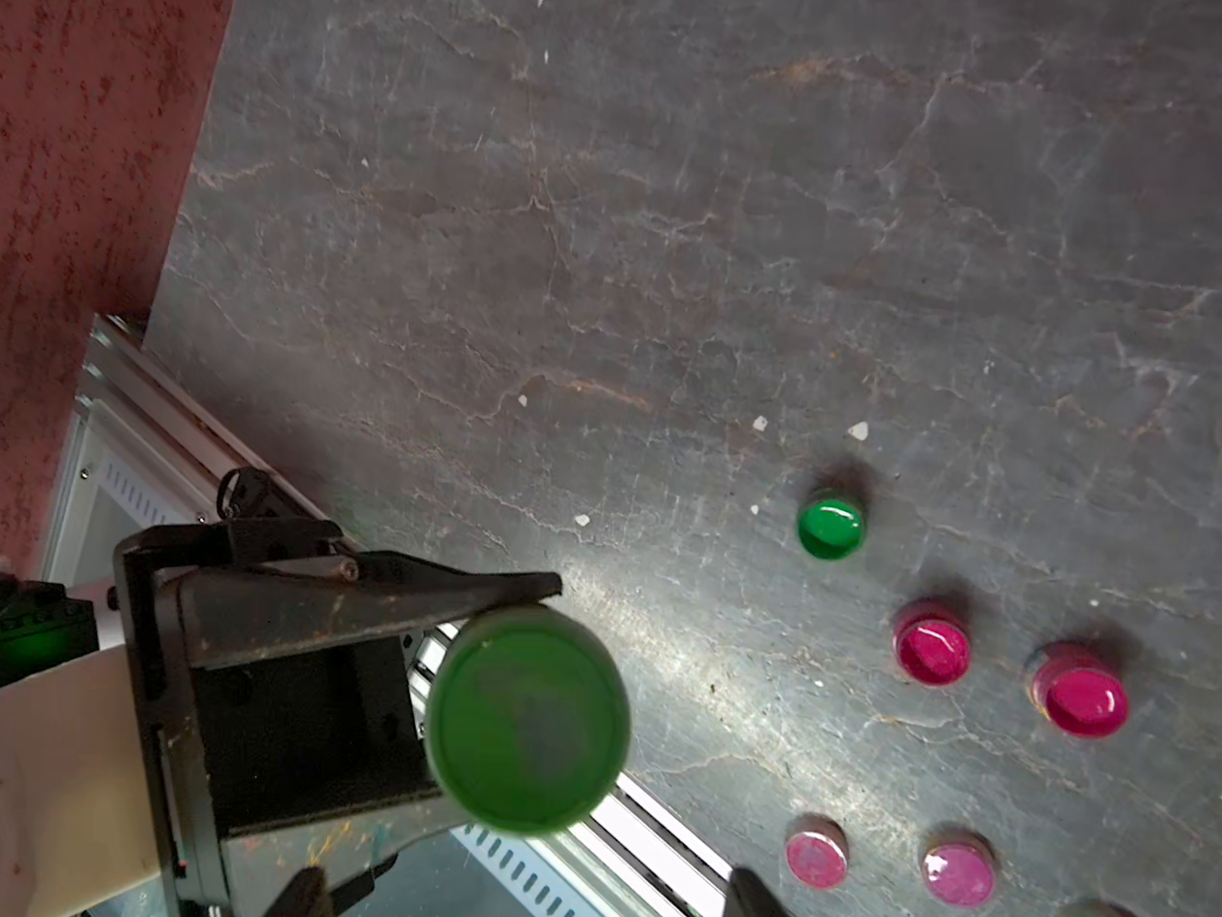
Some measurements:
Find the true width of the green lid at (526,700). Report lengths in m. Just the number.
0.032

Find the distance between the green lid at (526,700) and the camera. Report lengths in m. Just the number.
0.103

